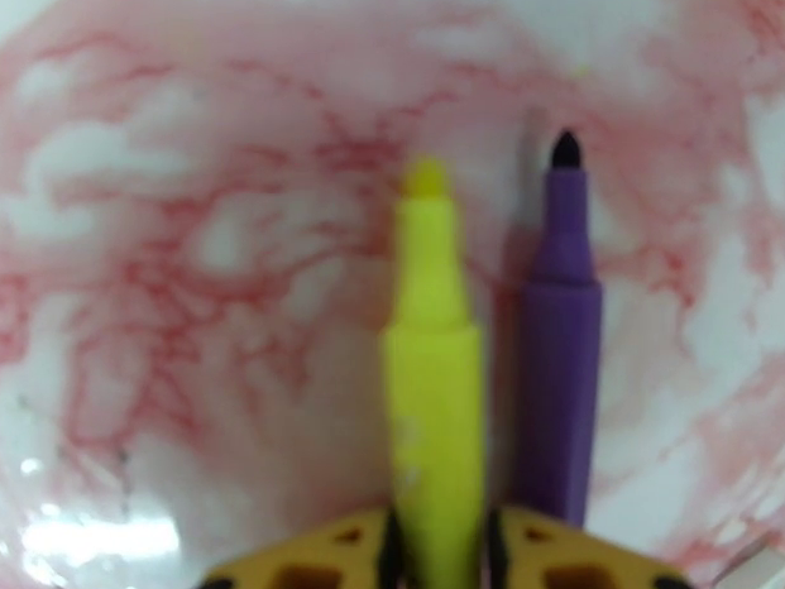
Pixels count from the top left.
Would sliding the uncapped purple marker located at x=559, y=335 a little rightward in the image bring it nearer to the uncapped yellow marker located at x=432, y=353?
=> No.
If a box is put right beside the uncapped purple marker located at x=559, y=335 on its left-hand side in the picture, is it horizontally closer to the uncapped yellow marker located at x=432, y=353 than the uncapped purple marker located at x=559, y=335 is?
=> Yes.
